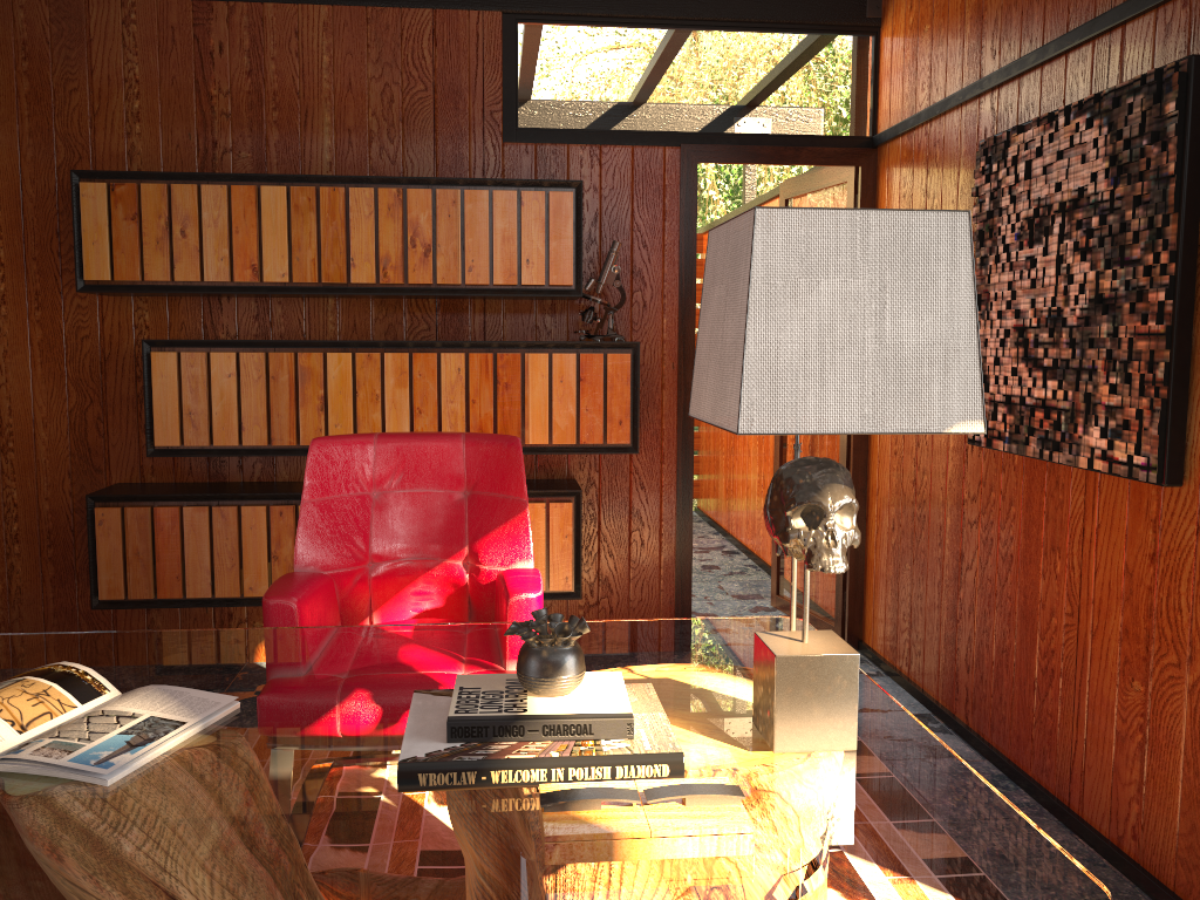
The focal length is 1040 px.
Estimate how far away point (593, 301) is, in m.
3.579
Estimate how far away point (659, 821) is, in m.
1.187
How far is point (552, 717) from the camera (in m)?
1.464
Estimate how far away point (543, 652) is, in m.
1.429
